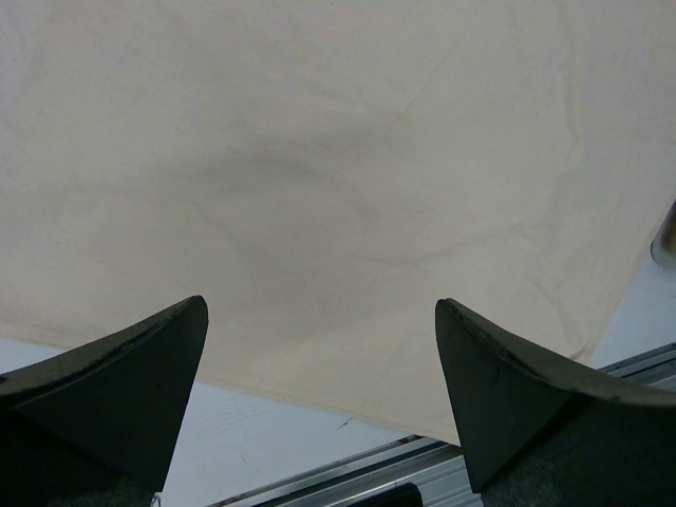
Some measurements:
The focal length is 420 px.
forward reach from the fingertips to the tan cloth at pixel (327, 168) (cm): 16
